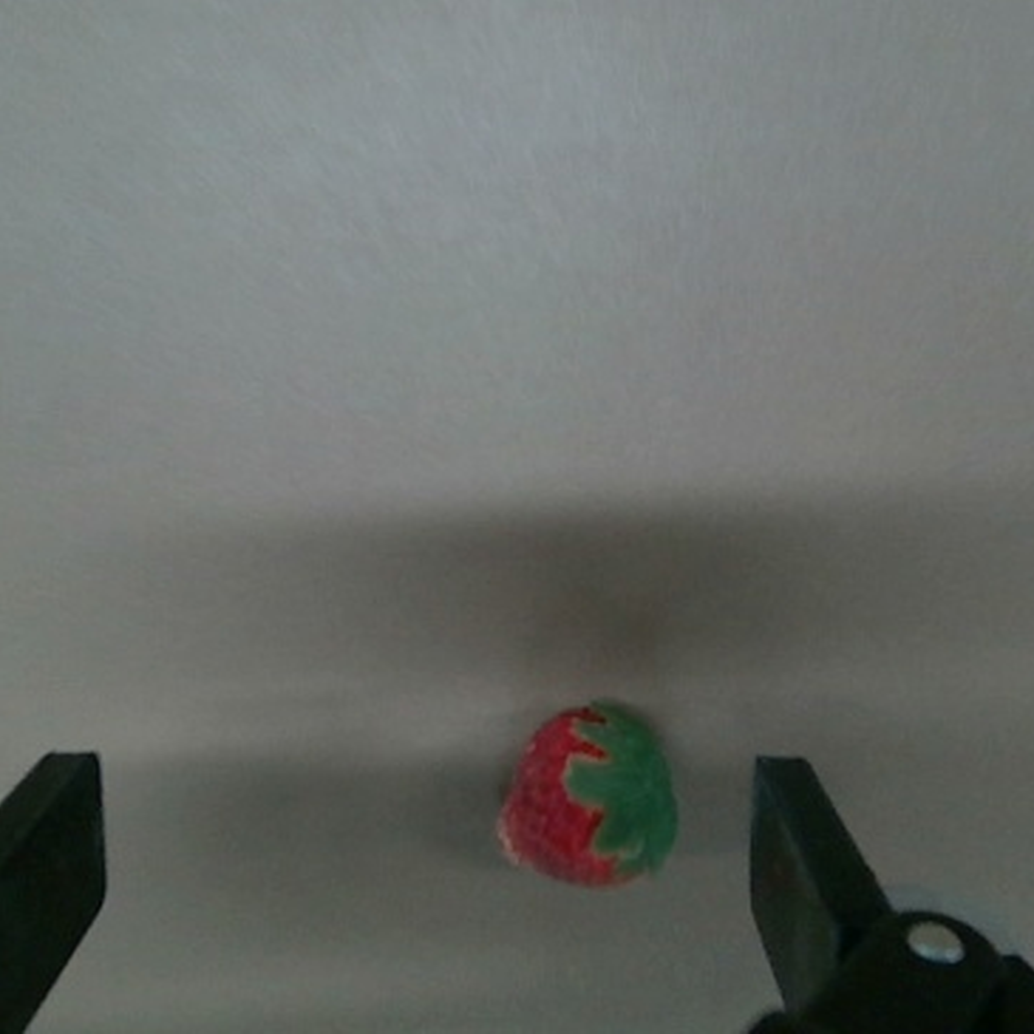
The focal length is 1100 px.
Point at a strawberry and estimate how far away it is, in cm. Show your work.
Location: (587, 820)
Edge pixels: (569, 882), (625, 713)
Size in the image = √((625 − 569)² + (882 − 713)²) = 178 px
True size ≈ 3.1 cm
Depth = focal length × true size / size in the image = 1100 × 3.1 / 178 = 19.2 cm
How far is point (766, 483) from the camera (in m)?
0.211
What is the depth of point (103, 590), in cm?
21.5
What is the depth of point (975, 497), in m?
0.210
